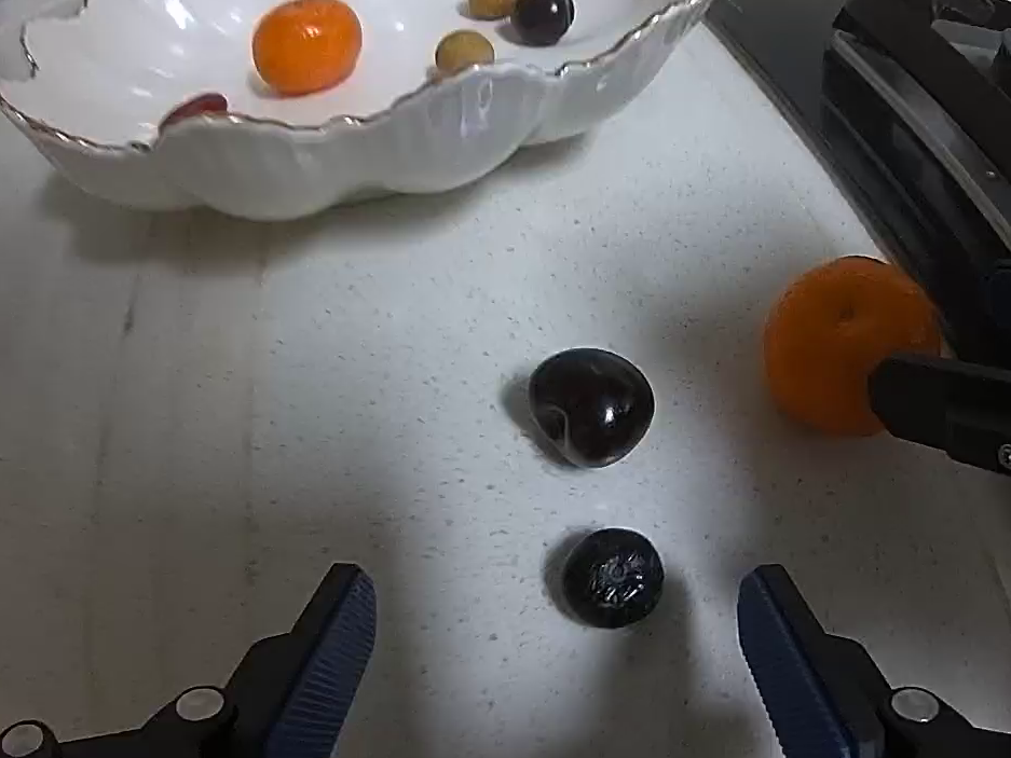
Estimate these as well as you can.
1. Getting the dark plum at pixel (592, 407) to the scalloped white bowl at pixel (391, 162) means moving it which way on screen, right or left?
left
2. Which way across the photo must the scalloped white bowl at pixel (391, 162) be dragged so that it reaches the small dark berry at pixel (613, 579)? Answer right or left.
right
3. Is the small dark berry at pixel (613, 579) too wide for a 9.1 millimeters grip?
yes
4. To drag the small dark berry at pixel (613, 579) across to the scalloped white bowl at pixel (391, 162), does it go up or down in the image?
up
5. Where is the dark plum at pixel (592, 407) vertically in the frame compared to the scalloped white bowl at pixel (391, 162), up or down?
down
